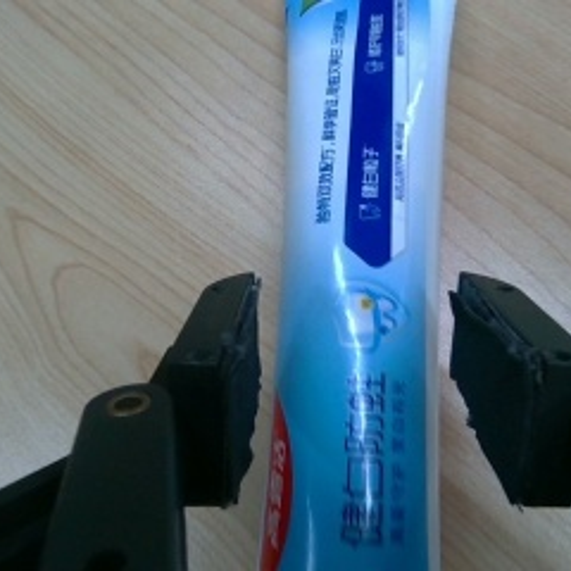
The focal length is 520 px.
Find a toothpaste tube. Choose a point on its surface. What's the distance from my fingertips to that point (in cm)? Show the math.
Where the fingertips would meet: at (354, 315), depth ≈ 11.2 cm
Toothpaste tube: at (362, 239), depth ≈ 12.0 cm
Forward = object depth - fingertip depth = 12.0 - 11.2 = 0.8 cm
Right of the fingertips ≈ 0.3 cm
Down from the fingertips ≈ -1.7 cm
Distance = sqrt(forward^2 + right^2 + down^2) = sqrt(0.8^2 + 0.3^2 + (-1.7)^2) = 1.9 cm
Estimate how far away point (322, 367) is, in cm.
11.0
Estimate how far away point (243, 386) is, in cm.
8.1
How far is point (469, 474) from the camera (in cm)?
13.1
